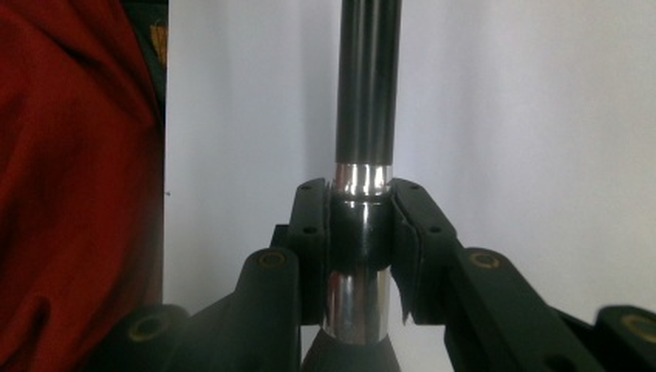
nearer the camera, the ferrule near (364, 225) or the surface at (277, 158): The ferrule near (364, 225)
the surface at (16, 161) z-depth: 19.4cm
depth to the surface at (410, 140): 17.5cm
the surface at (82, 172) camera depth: 21.0cm
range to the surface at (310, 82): 18.1cm
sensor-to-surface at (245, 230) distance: 17.9cm
